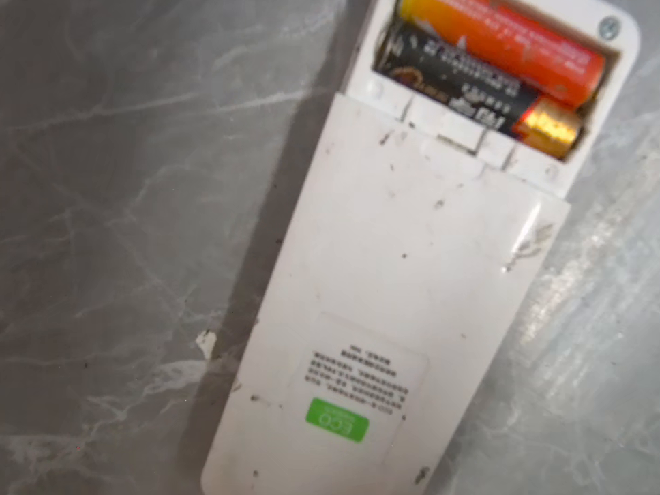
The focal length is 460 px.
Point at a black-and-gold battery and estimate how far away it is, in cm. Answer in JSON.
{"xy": [437, 69], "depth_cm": 9.4}
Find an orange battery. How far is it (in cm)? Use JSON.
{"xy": [441, 3], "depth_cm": 9.1}
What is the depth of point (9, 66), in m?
0.113
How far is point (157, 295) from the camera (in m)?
0.126
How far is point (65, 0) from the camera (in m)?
0.108
